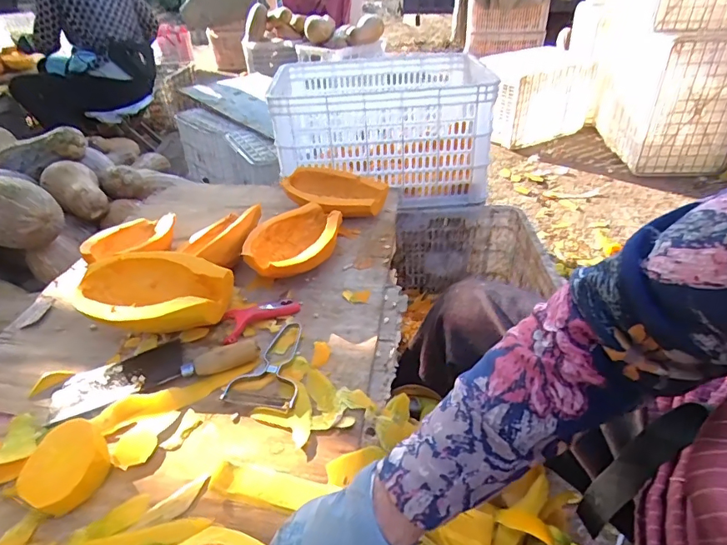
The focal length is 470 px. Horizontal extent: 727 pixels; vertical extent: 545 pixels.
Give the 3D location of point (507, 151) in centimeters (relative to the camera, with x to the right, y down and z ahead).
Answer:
(63.4, -53.5, 207.0)

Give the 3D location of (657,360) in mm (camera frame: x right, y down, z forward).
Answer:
(182, 55, 291)

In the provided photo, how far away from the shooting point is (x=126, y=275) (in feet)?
2.350

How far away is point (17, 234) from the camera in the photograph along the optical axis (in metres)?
0.990

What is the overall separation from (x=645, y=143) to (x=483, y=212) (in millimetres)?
1049

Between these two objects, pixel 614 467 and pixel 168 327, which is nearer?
pixel 614 467

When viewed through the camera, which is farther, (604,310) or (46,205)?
(46,205)

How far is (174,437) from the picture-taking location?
0.545 metres

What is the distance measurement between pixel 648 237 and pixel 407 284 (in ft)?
3.118

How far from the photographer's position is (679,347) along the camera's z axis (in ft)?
0.877

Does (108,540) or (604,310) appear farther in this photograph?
(108,540)

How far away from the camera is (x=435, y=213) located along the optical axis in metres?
1.137

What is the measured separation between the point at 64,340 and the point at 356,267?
1.493 ft

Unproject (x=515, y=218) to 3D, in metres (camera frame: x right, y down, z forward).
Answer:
(0.360, -0.127, 1.109)

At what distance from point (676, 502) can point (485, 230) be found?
0.847 meters

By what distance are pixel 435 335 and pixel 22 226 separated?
0.927 m

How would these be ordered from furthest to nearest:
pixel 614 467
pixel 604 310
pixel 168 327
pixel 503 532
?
1. pixel 168 327
2. pixel 503 532
3. pixel 614 467
4. pixel 604 310

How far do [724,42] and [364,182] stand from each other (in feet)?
4.730

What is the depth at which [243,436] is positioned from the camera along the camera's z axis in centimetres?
54.3

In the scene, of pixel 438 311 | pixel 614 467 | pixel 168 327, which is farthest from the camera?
pixel 168 327

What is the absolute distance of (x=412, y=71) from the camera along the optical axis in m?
1.286

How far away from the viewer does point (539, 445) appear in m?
0.328

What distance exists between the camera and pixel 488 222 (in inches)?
44.72
